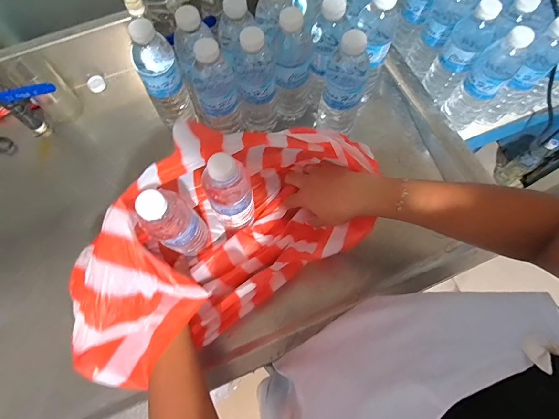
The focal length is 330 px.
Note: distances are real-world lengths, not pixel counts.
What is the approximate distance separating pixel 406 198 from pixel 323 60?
0.245 metres

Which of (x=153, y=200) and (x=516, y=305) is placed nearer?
(x=516, y=305)

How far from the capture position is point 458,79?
0.583 m

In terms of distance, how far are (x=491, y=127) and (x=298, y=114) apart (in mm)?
386

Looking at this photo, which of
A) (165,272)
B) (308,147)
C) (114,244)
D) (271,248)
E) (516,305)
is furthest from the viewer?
(271,248)

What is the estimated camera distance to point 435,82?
62.0cm

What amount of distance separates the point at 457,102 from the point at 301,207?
0.367 metres

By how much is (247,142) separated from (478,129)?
51.7cm

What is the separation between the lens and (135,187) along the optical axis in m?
0.364

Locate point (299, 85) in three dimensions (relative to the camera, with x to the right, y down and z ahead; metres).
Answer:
(0.031, -0.197, 0.526)

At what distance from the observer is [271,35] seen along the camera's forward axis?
48.4cm

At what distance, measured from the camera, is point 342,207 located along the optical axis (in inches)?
16.62

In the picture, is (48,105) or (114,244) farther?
(48,105)

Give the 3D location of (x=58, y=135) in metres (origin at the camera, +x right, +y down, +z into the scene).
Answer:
(-0.428, -0.143, 0.632)

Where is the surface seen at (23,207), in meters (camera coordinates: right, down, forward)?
(-0.470, -0.003, 0.595)

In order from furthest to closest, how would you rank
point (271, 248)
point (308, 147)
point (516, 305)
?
point (271, 248) > point (308, 147) > point (516, 305)

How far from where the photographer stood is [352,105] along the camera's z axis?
49.2cm

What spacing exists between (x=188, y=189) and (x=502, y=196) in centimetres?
40.3

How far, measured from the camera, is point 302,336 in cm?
49.1

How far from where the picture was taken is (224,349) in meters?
0.508

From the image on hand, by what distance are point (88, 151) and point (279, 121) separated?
412 millimetres

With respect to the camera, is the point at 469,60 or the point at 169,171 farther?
the point at 469,60

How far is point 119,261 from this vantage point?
328mm
